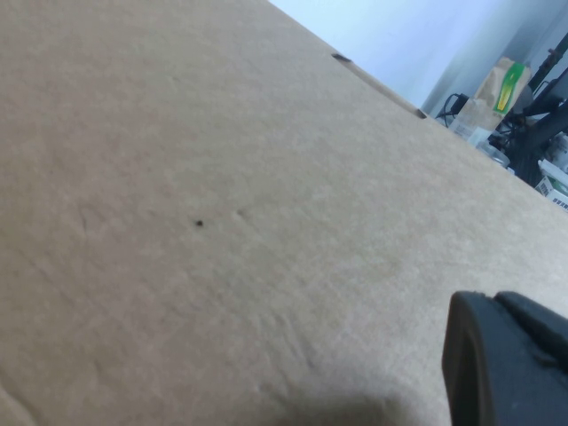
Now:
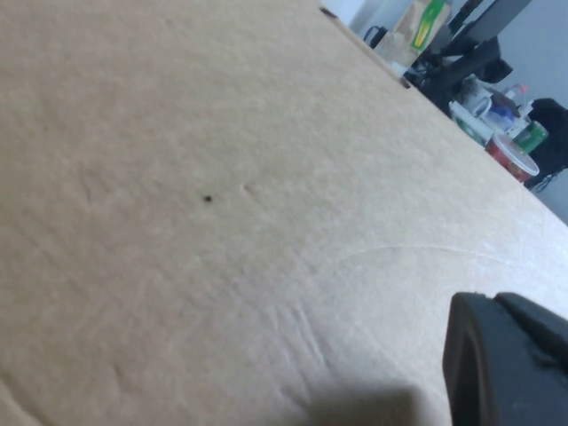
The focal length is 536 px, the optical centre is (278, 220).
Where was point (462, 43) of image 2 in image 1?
[546, 101]
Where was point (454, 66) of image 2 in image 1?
[540, 124]
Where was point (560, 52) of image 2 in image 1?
out of view
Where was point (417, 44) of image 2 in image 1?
[500, 108]
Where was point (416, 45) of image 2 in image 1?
[499, 109]
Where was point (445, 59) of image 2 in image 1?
[528, 118]
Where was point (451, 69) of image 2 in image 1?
[537, 128]
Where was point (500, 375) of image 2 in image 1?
on the gripper
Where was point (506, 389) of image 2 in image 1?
on the gripper
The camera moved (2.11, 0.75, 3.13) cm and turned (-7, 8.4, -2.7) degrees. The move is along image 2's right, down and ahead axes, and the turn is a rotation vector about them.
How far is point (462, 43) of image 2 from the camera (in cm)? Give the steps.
In image 1: (546, 101)
Lens distortion: small
With the camera's turn undone = (546, 101) rotated by (7, -8.4, 2.7) degrees = (467, 50)
Disparity in y = 50 - 43 = 7 px, too small to triangulate
Depth by eye ≈ 141.1 cm
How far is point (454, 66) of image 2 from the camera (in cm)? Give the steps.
In image 1: (540, 124)
Lens distortion: small
With the camera's turn undone = (540, 124) rotated by (7, -8.4, 2.7) degrees = (460, 73)
Disparity in y = 73 - 66 = 7 px, too small to triangulate
Depth by eye ≈ 124.5 cm
